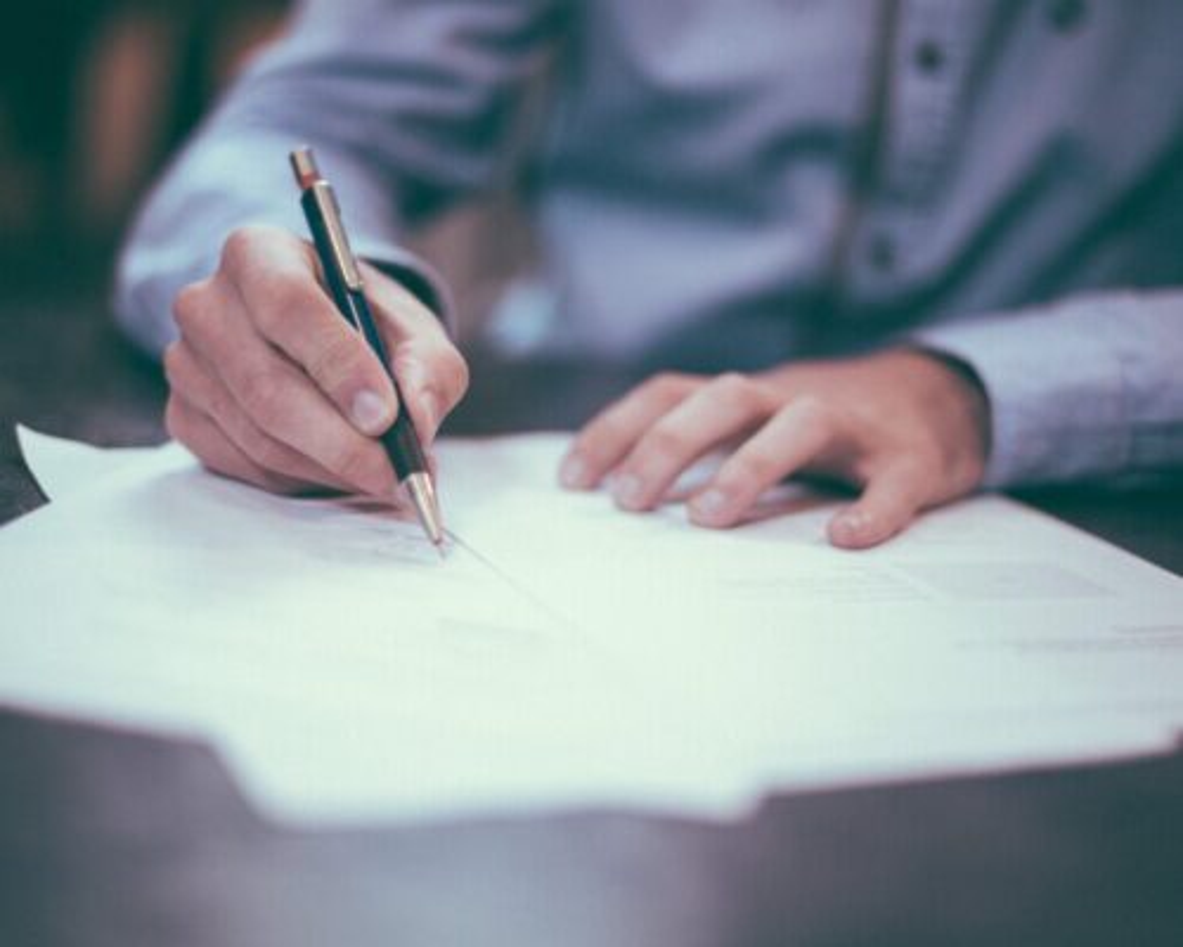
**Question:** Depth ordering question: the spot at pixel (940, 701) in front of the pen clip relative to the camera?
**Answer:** yes

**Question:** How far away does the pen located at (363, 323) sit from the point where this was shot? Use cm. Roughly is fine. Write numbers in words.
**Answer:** fifty-two centimetres

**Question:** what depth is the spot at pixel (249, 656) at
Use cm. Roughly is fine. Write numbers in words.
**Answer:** forty-two centimetres

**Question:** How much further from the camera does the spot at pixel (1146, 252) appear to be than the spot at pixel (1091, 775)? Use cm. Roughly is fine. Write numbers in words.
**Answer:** forty centimetres

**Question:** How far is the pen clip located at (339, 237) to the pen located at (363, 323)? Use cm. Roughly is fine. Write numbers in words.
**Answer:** three centimetres

